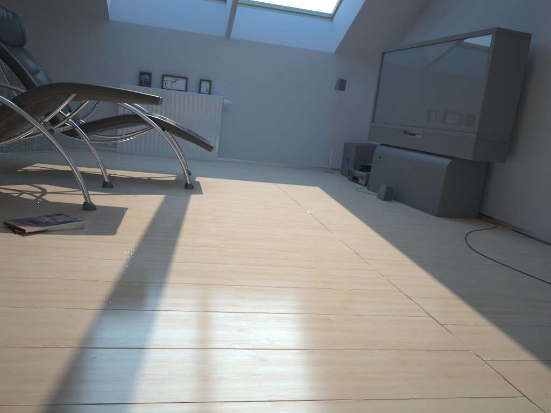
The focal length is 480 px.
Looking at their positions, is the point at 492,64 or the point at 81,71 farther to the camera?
the point at 81,71

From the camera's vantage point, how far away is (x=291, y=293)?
1840 mm

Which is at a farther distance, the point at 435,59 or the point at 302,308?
the point at 435,59

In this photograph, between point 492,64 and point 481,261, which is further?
point 492,64

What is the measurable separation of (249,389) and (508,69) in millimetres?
3242

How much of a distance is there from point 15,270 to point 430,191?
316 centimetres

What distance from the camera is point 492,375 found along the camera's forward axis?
4.53ft

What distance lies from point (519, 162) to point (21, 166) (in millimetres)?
3975

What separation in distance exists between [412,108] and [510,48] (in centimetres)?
105

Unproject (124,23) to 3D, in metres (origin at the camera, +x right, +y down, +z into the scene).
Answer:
(-1.74, -2.11, 5.51)

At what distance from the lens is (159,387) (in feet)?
3.73

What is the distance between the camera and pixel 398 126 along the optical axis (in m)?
4.54

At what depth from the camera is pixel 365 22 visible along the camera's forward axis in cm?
549

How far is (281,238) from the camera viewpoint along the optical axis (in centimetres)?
263

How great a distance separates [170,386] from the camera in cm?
115

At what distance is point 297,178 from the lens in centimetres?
522

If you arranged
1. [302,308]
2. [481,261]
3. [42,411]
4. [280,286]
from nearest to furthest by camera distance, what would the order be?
[42,411]
[302,308]
[280,286]
[481,261]

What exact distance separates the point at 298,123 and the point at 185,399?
5300 millimetres

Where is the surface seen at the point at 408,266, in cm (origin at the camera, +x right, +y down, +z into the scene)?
(66, 30, 237)

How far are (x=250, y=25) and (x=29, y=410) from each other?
5.58 m

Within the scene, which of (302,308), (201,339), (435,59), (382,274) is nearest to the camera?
(201,339)

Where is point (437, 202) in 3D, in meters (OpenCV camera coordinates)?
(1.31, -0.03, 3.86)

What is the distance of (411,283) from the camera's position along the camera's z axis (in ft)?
6.98
